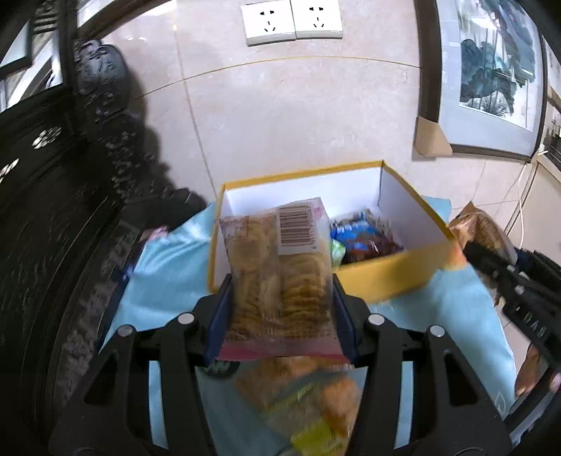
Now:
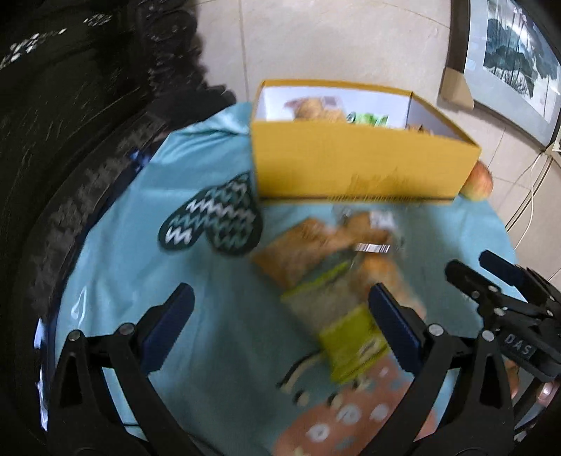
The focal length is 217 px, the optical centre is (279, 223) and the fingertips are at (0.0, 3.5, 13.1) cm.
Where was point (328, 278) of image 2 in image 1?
[296, 398]
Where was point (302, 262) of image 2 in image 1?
[273, 390]
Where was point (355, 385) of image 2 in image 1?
out of view
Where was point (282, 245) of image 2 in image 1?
[257, 373]
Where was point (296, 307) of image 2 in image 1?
[272, 420]
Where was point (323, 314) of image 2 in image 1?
[292, 426]
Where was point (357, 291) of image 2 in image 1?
[319, 408]
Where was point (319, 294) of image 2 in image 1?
[290, 410]
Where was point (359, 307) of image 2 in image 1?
[321, 418]
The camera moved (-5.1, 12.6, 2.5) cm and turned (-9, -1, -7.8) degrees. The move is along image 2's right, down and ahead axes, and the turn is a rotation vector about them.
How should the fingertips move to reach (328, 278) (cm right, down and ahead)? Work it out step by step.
In image 1: (296, 398)
Lens distortion: too large to triangulate
Depth ≈ 20.8 cm
Right of the camera ≈ 4.8 cm
Down from the camera ≈ 5.5 cm
From the fingertips = (right, down, depth) - fingertips = (4.8, 5.5, 20.8) - (0.0, 3.5, 13.1) = (4.8, 2.0, 7.7) cm
Between the fingers? no
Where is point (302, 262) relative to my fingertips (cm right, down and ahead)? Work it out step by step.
In image 1: (273, 390)
Lens distortion: too large to triangulate
Depth ≈ 20.9 cm
Right of the camera = (x - centre x) · depth / focal length = (302 - 279) · 20.9 / 217 = 2.2 cm
Down from the camera = (y - centre y) · depth / focal length = (262 - 223) · 20.9 / 217 = 3.8 cm
From the fingertips = (right, down, depth) - fingertips = (2.2, 3.8, 20.9) - (0.0, 3.5, 13.1) = (2.2, 0.3, 7.8) cm
Between the fingers? no
